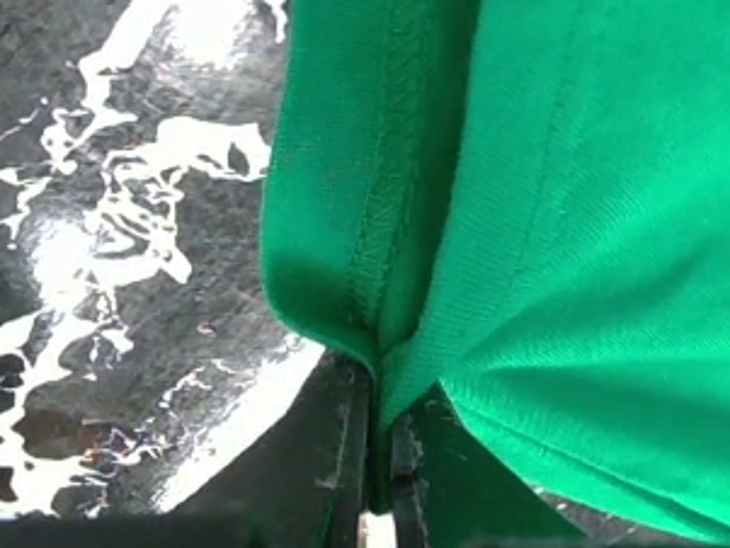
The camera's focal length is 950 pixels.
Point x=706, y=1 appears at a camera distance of 16.7cm.
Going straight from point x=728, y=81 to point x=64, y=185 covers 12.9cm.
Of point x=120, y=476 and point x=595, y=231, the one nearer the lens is point x=595, y=231.
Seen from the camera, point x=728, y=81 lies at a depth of 17.6cm.
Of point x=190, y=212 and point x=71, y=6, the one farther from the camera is point x=190, y=212.
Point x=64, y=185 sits 18.4cm from the camera.
